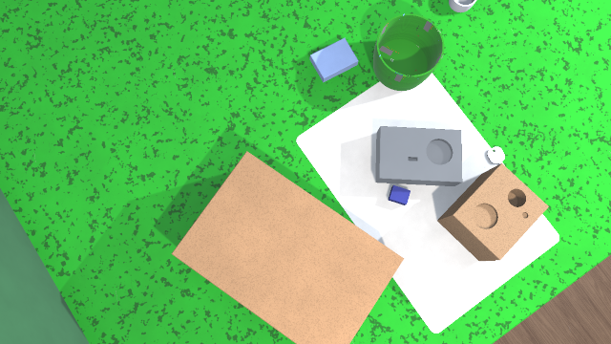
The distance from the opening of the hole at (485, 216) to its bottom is 6 millimeters.
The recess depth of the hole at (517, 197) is 27 millimeters.
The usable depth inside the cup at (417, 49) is 66 millimeters.
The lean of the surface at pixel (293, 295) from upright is 90 degrees.
